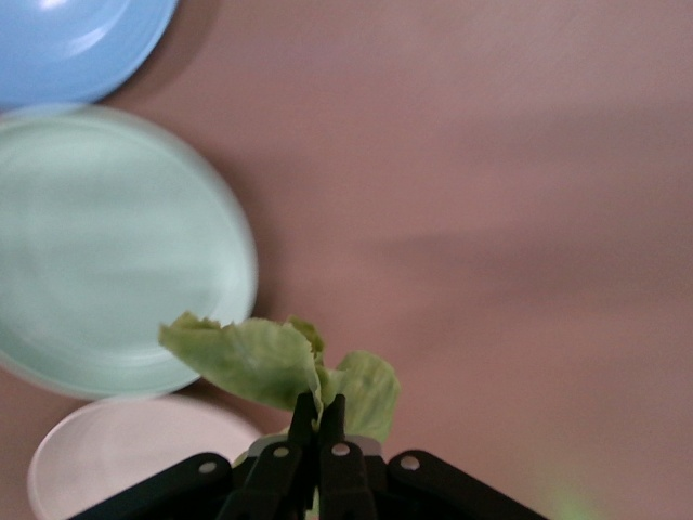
Which one is closer up, the green plate at (x=109, y=250) or the green lettuce leaf at (x=283, y=366)?
The green lettuce leaf, it seems.
please estimate depth for point (x=258, y=133)
0.262 m or so.
Please give distance of point (x=267, y=307) from the green lettuce leaf at (x=283, y=366).
roughly 0.157 m
What's the range from the camera to point (x=82, y=311)?
Its depth is about 0.281 m.
Report the point-to-point distance between point (x=79, y=488) and the green plate at (x=109, y=250).
Best guess: 0.209 m.
